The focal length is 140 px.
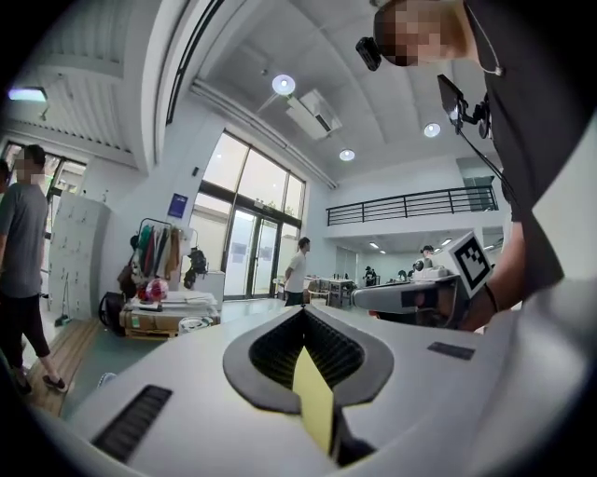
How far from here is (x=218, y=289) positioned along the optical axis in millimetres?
2443

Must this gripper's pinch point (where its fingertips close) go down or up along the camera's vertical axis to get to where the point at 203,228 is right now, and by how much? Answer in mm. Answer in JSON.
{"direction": "up", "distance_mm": 255}

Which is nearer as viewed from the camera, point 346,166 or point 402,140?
point 402,140

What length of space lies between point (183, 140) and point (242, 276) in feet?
11.11

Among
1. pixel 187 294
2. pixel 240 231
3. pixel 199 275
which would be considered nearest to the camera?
pixel 187 294

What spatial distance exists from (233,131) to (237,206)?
209.7 cm

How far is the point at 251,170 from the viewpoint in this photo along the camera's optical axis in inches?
143.46

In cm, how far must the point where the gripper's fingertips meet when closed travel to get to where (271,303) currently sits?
366.2

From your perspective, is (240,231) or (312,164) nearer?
(240,231)

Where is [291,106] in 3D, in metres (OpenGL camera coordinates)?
(-0.233, 3.523, -2.958)

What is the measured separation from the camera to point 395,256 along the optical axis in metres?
5.64

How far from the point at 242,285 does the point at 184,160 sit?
10.174ft

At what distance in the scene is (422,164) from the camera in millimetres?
3882

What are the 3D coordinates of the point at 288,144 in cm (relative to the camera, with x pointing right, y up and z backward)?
(-34.8, 282.9, -381.3)

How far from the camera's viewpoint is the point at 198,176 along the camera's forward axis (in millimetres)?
2414

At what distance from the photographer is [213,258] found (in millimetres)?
2829

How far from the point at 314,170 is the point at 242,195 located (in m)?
2.89

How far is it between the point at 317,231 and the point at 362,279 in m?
3.30

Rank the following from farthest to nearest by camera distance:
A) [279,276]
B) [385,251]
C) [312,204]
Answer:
1. [385,251]
2. [312,204]
3. [279,276]

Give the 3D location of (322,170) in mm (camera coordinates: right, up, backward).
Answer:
(867, 2678, -5194)

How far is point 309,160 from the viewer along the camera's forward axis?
4.47 m

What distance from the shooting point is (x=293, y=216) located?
189.26 inches

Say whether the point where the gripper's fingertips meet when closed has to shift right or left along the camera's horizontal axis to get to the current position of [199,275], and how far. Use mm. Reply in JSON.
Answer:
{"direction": "left", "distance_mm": 1820}

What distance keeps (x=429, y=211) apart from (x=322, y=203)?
3.94 m

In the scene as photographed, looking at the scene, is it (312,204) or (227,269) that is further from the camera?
(312,204)

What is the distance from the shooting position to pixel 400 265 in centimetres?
541.0

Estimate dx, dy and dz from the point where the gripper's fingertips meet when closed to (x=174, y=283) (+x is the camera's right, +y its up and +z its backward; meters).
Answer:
(-2.204, -0.752, -1.818)
